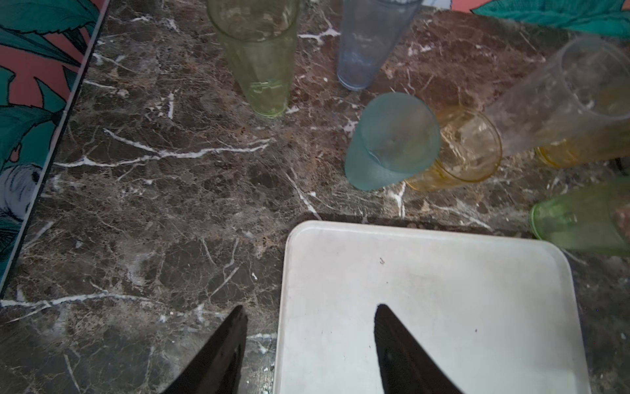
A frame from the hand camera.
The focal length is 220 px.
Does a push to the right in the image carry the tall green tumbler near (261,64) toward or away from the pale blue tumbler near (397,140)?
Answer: toward
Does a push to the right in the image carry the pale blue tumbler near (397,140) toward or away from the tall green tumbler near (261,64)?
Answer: away from
